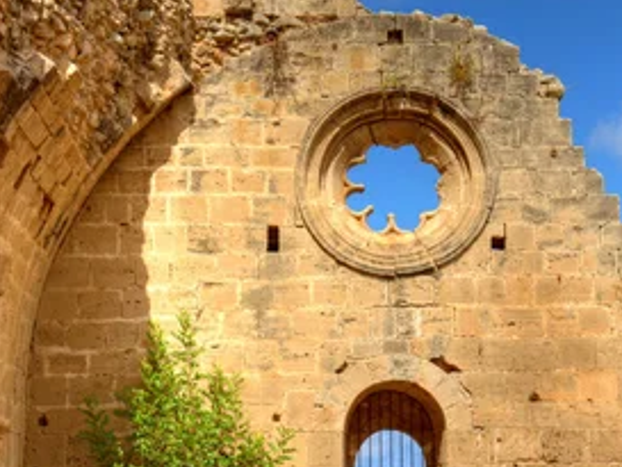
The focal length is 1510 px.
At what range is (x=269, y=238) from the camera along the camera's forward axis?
1337cm

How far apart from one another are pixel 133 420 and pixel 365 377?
2.00m

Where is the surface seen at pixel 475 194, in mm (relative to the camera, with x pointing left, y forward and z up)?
(-1464, 13423, 345)

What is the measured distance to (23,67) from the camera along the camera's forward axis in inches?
398

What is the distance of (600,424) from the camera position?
12.9 meters

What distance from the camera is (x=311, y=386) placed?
13049mm

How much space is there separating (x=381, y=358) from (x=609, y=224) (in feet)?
7.73

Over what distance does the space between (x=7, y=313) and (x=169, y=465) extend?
1.79 meters

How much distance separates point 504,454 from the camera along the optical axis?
42.3 ft

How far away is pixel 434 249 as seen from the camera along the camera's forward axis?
13.3 meters

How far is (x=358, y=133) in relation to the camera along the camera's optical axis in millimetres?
13713

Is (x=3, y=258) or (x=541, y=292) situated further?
(x=541, y=292)

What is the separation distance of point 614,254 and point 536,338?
1.03 m

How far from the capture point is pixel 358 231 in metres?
13.4

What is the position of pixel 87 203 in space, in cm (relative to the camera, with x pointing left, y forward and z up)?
(194, 1332, 26)

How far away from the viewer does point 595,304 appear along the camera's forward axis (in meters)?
13.1

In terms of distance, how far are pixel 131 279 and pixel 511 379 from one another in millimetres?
3402

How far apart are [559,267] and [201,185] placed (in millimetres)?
3233

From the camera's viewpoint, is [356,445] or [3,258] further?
[356,445]

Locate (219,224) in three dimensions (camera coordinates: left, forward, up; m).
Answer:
(0.80, 13.33, 0.08)
